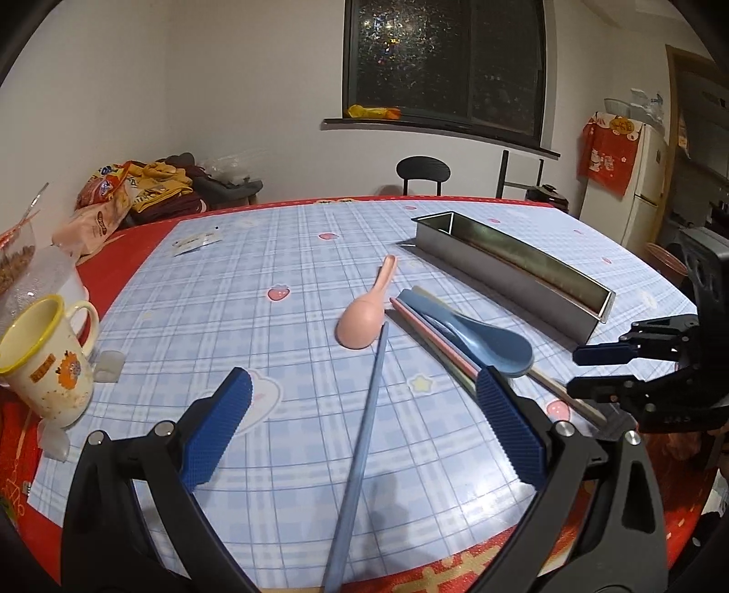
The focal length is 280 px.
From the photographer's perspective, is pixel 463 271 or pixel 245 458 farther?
pixel 463 271

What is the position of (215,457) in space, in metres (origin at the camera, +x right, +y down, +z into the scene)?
(-0.048, 0.053, 0.069)

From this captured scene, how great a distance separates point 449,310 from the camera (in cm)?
24.5

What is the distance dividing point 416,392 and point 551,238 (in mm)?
499

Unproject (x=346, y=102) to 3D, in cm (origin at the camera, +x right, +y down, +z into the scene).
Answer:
(-8.5, -90.5, 111.9)

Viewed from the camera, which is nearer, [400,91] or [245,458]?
[245,458]

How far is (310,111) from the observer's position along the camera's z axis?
1.070m

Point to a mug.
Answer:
(46, 361)

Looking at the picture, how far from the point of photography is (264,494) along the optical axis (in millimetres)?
125

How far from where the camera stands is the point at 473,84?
122.8cm

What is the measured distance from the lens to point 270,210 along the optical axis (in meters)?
0.540

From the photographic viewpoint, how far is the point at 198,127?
3.118ft

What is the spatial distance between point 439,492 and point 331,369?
123mm

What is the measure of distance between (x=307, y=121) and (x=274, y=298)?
113.6 centimetres

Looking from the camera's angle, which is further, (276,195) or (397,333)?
(276,195)

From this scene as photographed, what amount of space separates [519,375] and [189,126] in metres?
1.444

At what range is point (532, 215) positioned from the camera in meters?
0.616

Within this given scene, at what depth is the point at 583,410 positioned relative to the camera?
166 mm
